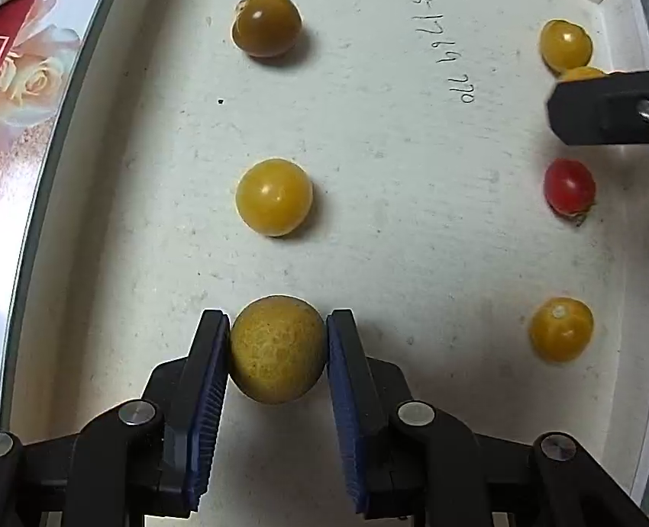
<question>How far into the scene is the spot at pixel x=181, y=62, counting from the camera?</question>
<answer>14.5 cm</answer>
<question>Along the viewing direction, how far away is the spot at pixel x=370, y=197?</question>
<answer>14.9 cm</answer>
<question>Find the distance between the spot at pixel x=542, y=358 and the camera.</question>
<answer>15.5 cm</answer>
